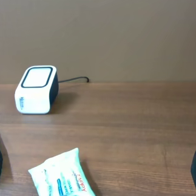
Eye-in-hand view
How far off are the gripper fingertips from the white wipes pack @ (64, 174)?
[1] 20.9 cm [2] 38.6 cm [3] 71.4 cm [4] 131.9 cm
[1] 20.9 cm

